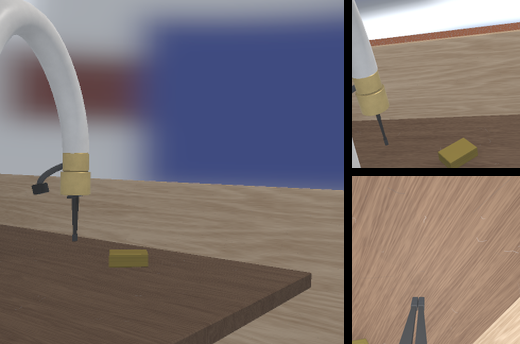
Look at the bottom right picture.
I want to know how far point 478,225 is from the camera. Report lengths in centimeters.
Approximately 13 cm

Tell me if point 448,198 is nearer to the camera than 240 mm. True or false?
True

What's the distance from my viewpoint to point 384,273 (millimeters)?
Approximately 127 mm

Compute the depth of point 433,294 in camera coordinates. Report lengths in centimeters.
Approximately 15 cm

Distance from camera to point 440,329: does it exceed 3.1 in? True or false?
True

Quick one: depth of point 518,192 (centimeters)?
Approximately 12 cm

